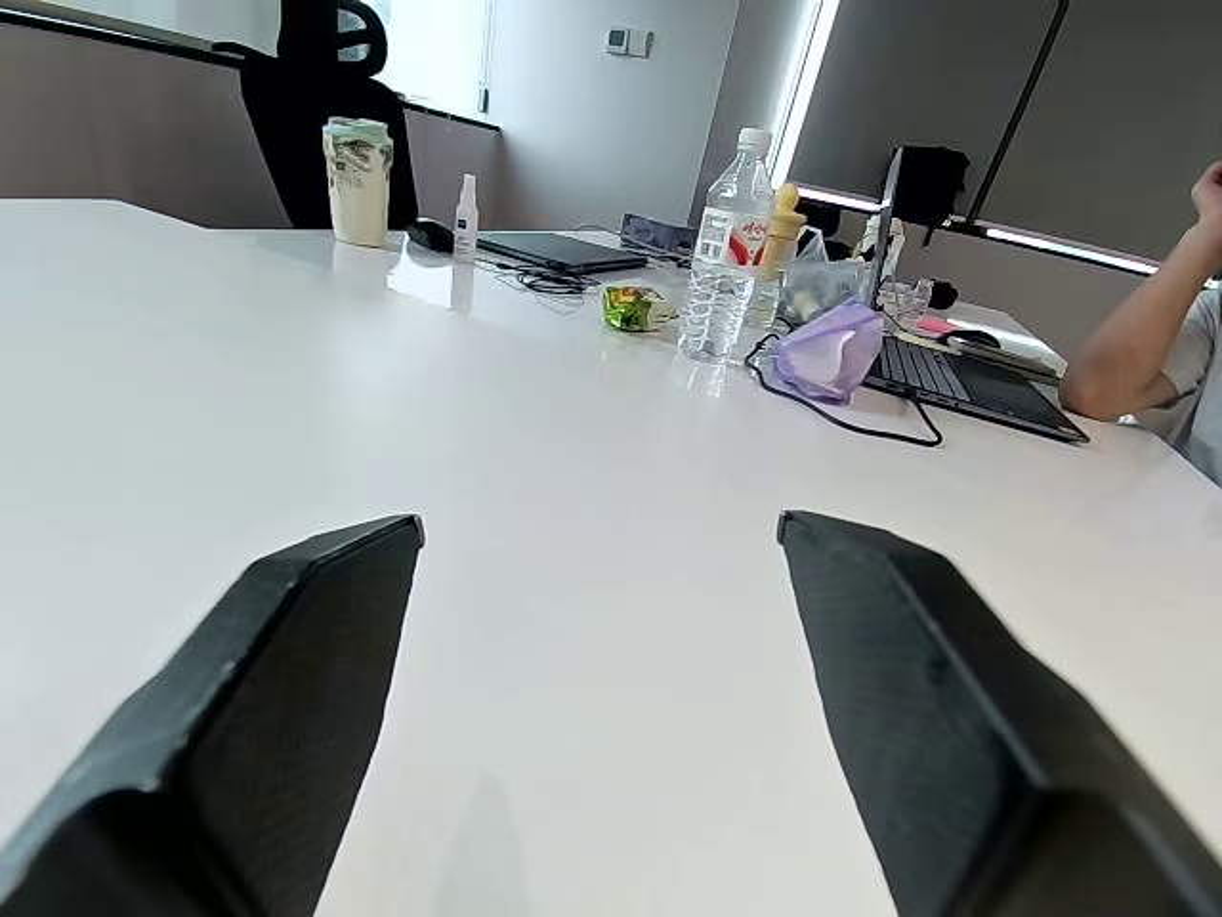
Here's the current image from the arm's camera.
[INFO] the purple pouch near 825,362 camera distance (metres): 0.58
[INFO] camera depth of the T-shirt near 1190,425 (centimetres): 72
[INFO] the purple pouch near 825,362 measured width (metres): 0.08
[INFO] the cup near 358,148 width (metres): 0.07
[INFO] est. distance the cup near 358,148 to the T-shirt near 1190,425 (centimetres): 111
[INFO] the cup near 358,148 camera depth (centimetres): 74
